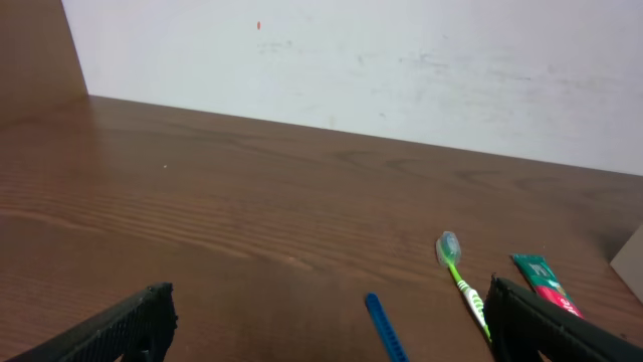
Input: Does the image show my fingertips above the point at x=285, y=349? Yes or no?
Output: yes
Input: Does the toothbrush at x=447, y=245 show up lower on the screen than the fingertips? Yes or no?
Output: no
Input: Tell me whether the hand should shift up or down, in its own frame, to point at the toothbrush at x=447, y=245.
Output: down
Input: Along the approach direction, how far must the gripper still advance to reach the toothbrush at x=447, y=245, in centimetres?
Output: about 20.8 centimetres
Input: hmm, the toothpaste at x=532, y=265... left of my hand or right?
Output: right
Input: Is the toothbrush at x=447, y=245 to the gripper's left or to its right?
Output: right
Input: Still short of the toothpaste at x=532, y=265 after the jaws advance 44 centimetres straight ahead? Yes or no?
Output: no
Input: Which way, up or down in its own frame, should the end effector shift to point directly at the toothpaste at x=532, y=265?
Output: down
